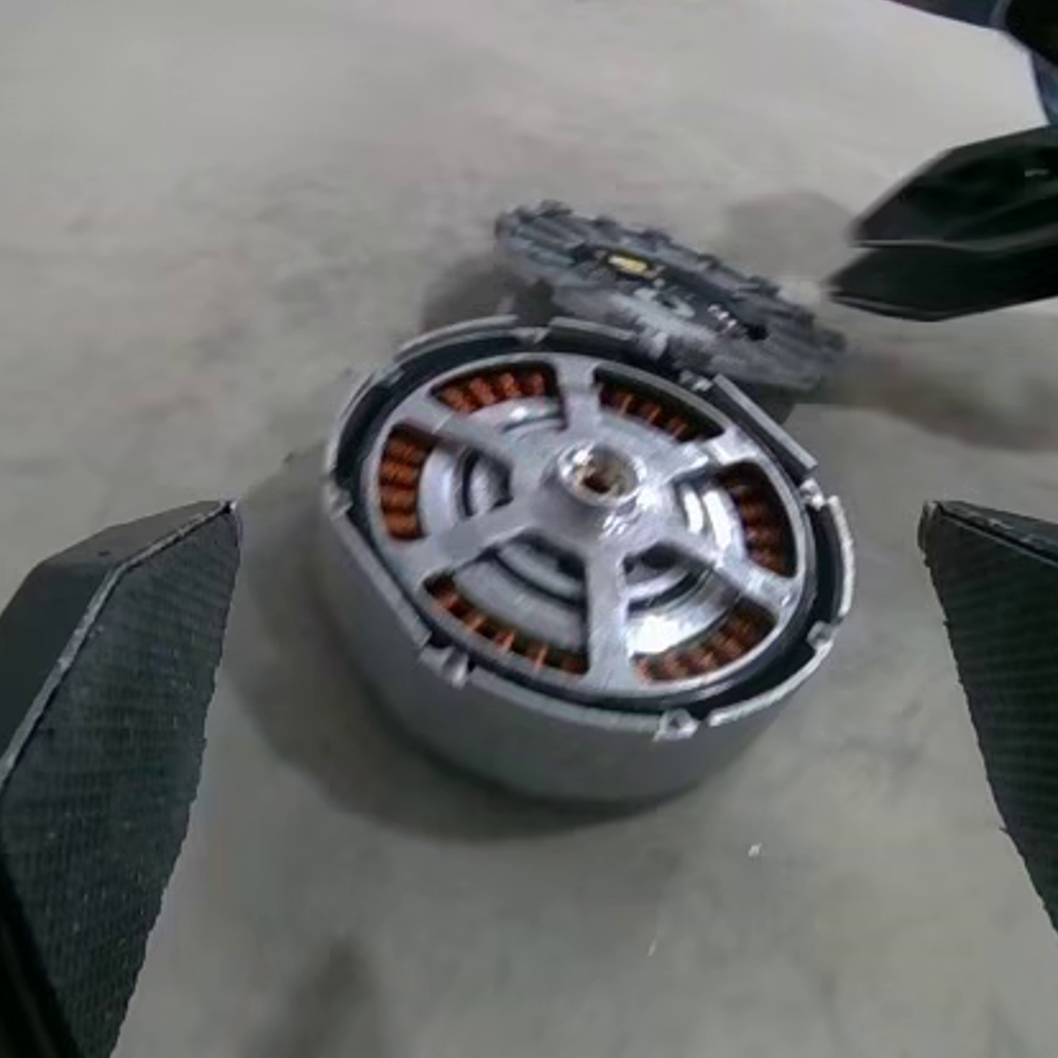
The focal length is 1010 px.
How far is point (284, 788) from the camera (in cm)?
15.1
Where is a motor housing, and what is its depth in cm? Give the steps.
Position in the image: (583, 548)
Edge pixels: (381, 374), (744, 722)
Span in the image = √((744 - 381)² + (722 - 374)²) = 503 px
Physical span ≈ 8.7 cm
Depth = focal length × physical span / span in the image = 1010 × 8.7 / 503 = 17.5 cm
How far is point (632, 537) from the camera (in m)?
0.165
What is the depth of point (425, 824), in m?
0.152
